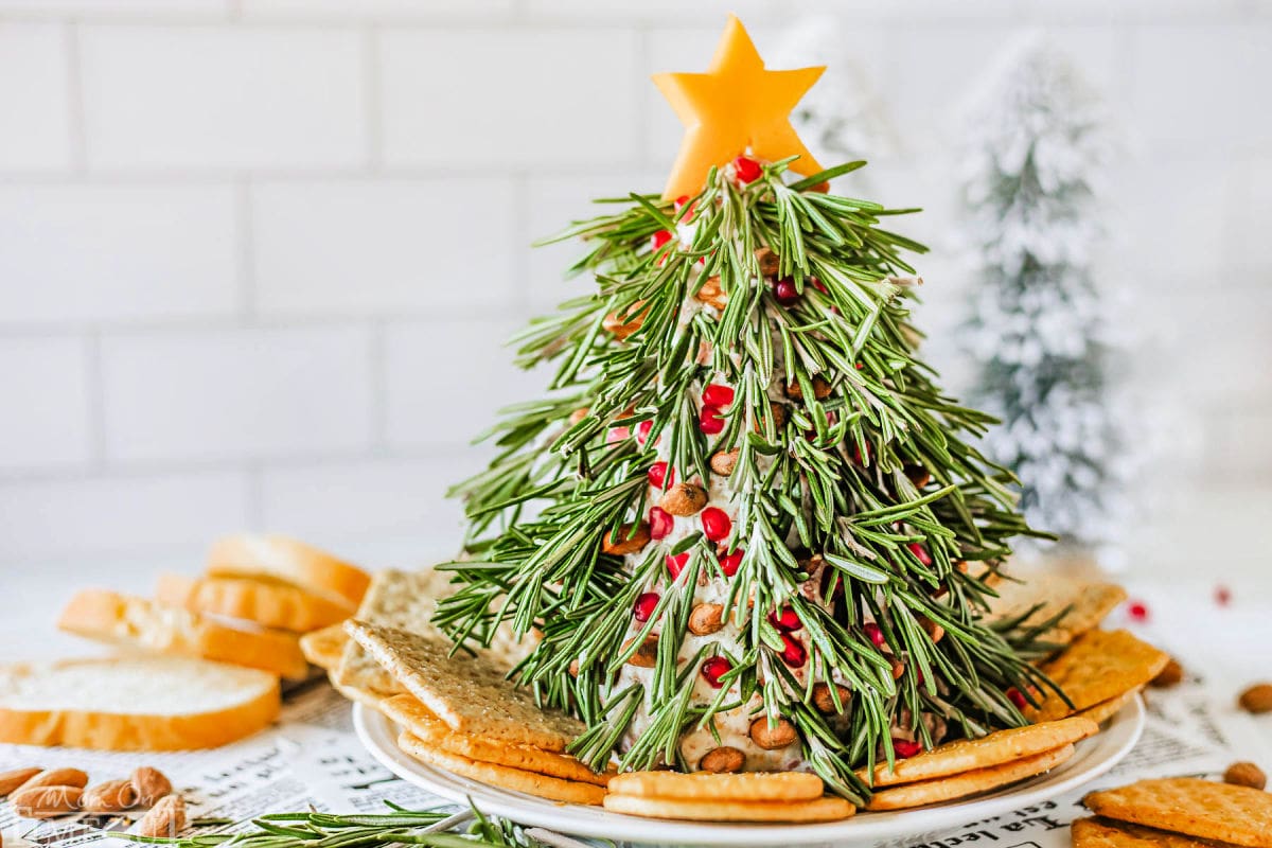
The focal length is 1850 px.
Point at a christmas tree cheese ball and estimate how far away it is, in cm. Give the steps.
Position in the image: (748, 478)
Edges: (729, 27), (780, 764)
Apparent span = √((780 - 729)² + (764 - 27)²) = 739 px
Actual span ≈ 16.7 cm
Depth = focal length × actual span / apparent span = 1850 × 16.7 / 739 = 41.8 cm
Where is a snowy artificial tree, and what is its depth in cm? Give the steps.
Position in the image: (1043, 293)
Edges: (1020, 45), (1066, 544)
Apparent span = √((1066 - 1020)² + (544 - 45)²) = 501 px
Actual span ≈ 17.6 cm
Depth = focal length × actual span / apparent span = 1850 × 17.6 / 501 = 65.0 cm
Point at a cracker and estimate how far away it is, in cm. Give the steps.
Position in the image: (732, 810)
Edges: (605, 808), (854, 810)
Apparent span = √((854 - 605)² + (810 - 808)²) = 249 px
Actual span ≈ 5.2 cm
Depth = focal length × actual span / apparent span = 1850 × 5.2 / 249 = 38.6 cm
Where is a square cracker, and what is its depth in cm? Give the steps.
Position in the image: (464, 688)
Edges: (345, 624), (568, 741)
Apparent span = √((568 - 345)² + (741 - 624)²) = 252 px
Actual span ≈ 5.8 cm
Depth = focal length × actual span / apparent span = 1850 × 5.8 / 252 = 42.6 cm
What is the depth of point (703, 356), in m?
0.420
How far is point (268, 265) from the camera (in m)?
0.722
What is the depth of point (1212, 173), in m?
0.797
